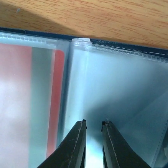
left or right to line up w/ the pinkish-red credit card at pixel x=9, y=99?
Left.

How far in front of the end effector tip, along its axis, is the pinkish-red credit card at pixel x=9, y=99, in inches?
0.2 inches.

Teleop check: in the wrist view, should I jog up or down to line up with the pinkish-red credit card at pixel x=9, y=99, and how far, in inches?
Up 0.7 inches.

